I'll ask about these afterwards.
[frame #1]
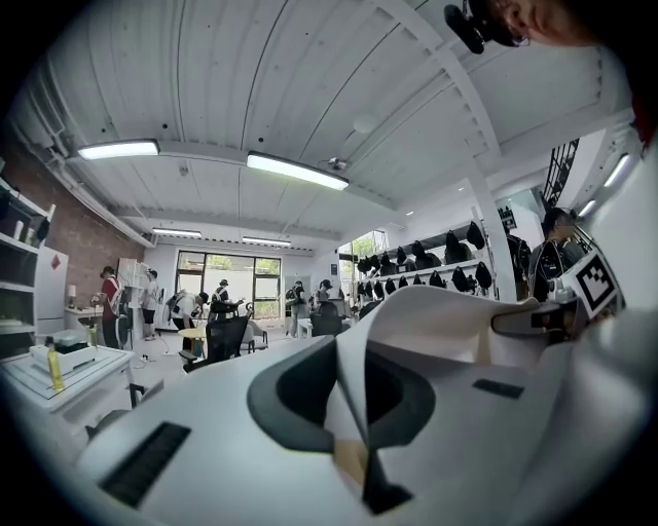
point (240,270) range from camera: 3.98 meters
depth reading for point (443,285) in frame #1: 1.51 meters
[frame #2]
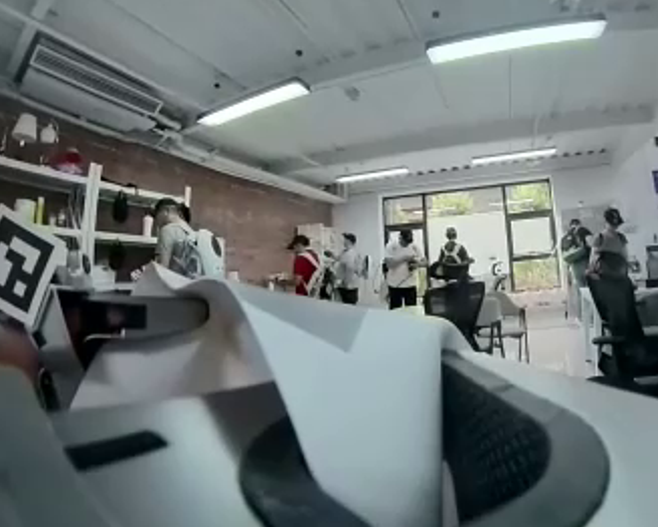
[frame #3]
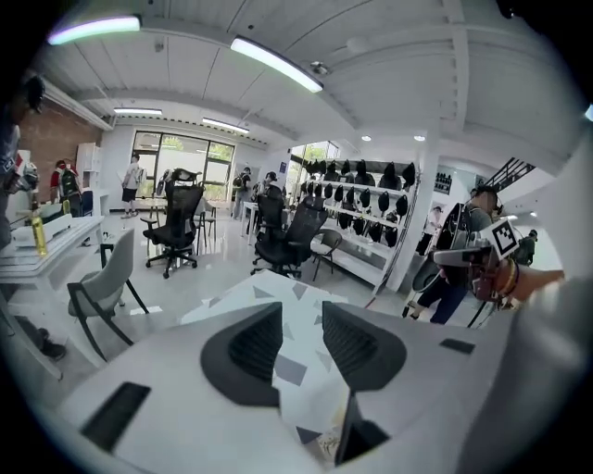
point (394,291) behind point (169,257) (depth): 0.63 meters
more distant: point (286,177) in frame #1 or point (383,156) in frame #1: point (286,177) in frame #1
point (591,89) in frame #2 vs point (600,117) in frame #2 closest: point (591,89) in frame #2
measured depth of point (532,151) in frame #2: 3.18 meters
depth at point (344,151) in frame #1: 1.67 meters
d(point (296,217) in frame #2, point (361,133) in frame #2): 2.32 meters
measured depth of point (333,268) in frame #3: 2.36 meters
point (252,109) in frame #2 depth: 2.48 meters
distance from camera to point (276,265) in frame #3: 1.33 meters
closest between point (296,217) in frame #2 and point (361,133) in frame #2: point (361,133) in frame #2
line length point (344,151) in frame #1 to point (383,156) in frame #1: 0.51 meters
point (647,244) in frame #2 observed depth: 3.11 meters
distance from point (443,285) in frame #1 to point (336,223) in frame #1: 2.68 meters
